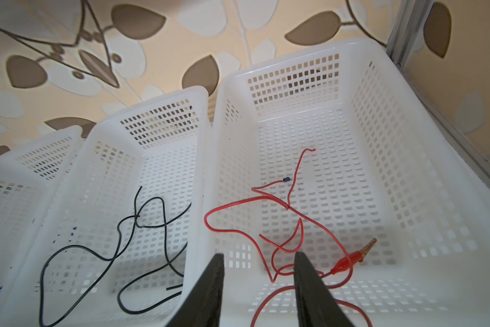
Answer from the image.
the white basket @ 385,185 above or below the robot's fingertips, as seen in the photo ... above
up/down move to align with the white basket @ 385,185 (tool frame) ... down by 6 cm
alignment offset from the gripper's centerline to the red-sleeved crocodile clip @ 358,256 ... right by 13 cm, down by 12 cm
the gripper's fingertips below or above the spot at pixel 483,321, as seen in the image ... above
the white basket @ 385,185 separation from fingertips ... 25 cm
